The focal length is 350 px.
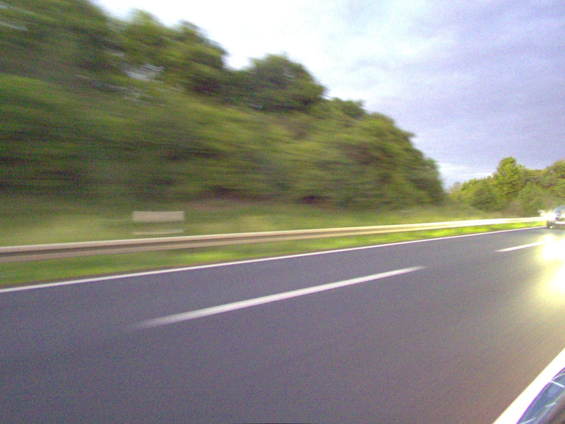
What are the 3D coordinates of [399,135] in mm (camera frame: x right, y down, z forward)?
(11337, -7152, 34096)

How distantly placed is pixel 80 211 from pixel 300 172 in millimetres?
11446

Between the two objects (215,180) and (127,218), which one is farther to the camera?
(215,180)

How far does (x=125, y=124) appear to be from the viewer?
14266 millimetres

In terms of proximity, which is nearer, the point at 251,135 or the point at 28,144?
the point at 28,144

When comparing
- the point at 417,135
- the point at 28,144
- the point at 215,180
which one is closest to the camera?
the point at 28,144

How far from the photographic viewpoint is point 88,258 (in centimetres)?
910

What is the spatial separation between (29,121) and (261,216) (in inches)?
370

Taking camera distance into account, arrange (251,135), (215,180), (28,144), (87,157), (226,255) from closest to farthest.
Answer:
(226,255) < (28,144) < (87,157) < (215,180) < (251,135)

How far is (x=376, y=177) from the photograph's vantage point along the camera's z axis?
887 inches

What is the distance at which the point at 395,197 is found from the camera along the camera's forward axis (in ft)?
78.5

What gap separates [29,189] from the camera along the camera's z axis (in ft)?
39.7

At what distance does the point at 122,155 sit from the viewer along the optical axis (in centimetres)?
1428

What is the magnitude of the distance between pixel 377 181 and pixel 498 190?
181ft

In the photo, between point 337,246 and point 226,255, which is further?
point 337,246

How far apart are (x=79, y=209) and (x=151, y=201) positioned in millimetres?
2854

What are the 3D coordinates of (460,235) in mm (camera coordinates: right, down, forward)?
(8969, 1138, 17788)

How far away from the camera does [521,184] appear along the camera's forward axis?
72.2 metres

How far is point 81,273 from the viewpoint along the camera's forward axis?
25.2 ft

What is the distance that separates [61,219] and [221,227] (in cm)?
551

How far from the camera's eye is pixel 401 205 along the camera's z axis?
25.3 metres

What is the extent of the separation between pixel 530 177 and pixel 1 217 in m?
86.7

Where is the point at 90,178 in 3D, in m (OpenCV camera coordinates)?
(-7.21, -1.21, 13.09)
